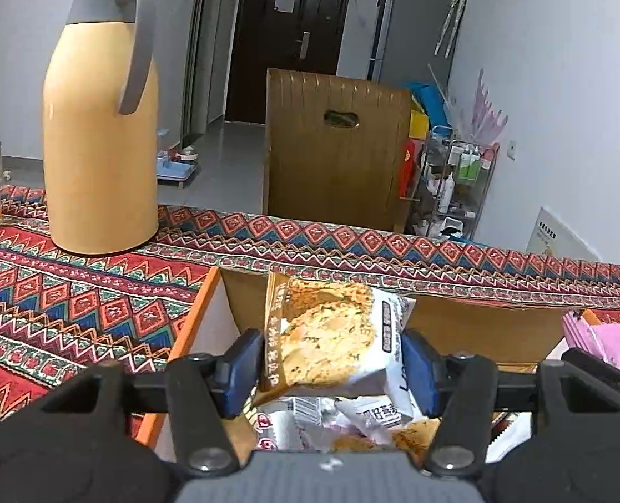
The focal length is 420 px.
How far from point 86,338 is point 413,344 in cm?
28.6

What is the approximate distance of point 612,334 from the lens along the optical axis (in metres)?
0.156

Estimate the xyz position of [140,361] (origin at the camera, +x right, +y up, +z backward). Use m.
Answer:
(-0.133, -0.086, -0.297)

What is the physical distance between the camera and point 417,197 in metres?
2.022

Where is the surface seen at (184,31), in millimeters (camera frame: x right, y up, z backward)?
(-979, 1663, -2745)

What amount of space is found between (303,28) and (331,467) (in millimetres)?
4729

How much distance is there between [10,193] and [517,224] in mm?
1723

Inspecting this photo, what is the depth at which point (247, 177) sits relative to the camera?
292.6 cm

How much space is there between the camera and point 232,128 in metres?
4.201

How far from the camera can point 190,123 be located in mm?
3498

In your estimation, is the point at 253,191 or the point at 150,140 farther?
the point at 253,191

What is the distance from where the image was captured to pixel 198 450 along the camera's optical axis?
0.064 metres

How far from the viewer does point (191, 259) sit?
44.3 centimetres

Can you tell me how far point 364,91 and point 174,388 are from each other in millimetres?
1052

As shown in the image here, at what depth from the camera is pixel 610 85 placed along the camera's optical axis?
979mm

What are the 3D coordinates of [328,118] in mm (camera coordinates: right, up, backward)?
(46, 336, -1017)

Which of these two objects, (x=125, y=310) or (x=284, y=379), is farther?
(x=125, y=310)

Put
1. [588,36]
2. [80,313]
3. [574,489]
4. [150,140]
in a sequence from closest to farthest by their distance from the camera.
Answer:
[574,489] < [80,313] < [150,140] < [588,36]

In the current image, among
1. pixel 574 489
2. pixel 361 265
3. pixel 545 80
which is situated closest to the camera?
pixel 574 489

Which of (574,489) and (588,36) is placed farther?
(588,36)

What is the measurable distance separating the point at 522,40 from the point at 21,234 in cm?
202.5

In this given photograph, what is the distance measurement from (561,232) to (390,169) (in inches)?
27.01

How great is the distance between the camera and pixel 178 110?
9.974 feet
